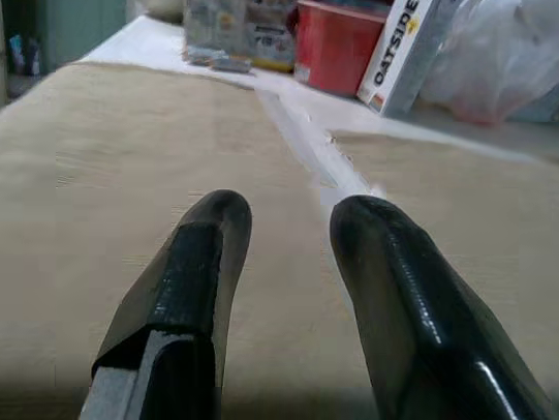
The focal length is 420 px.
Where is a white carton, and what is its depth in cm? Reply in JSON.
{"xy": [404, 42], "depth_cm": 37.3}
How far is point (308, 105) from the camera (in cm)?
38.1
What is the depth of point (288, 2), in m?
0.462
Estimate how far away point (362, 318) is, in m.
0.089
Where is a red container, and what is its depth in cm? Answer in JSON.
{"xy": [338, 48], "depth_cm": 41.4}
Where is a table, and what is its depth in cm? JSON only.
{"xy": [80, 191], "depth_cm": 17.4}
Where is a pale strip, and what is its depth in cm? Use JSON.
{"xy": [316, 151], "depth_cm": 27.4}
